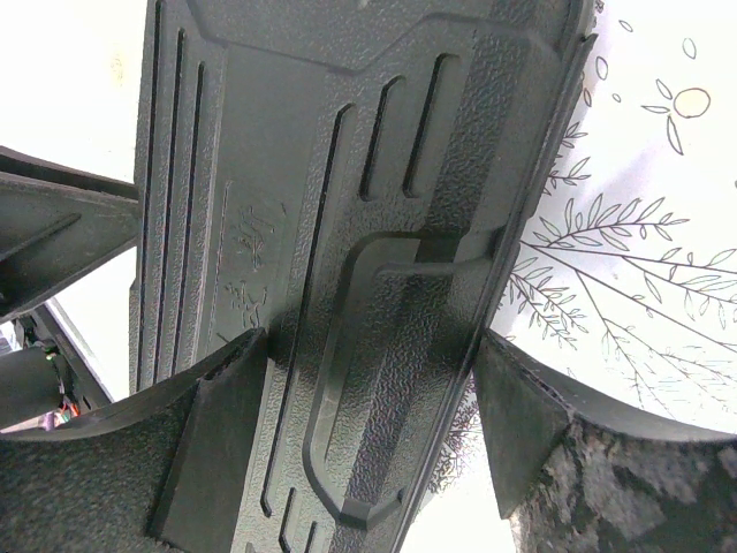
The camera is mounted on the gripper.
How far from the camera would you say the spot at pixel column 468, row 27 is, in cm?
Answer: ~8.9 cm
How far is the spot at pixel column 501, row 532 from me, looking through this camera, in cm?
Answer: ~18.4 cm
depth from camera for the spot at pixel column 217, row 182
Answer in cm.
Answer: ~14.5 cm
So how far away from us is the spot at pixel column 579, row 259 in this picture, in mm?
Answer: ~146 mm
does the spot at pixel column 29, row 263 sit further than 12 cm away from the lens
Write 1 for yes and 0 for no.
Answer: 1
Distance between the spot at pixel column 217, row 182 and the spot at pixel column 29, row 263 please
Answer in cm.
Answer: ~11.8 cm
